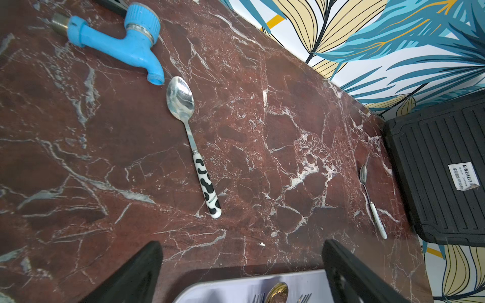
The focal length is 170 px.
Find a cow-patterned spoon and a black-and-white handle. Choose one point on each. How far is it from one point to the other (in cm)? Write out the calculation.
Cow-patterned spoon: at (180, 103), depth ≈ 22.2 cm
Black-and-white handle: at (206, 183), depth ≈ 22.0 cm
Gap in the image plane ≈ 10.3 cm
Depth gap = 22.2 - 22.0 = 0.2 cm
Straight-line distance = √(gap in the image plane² + depth gap²) = √(10.3² + 0.2²) = 10.3 cm
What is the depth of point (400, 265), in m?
0.449
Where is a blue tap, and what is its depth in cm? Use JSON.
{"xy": [130, 48], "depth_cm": 20.2}
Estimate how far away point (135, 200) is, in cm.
18.6
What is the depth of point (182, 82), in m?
0.229
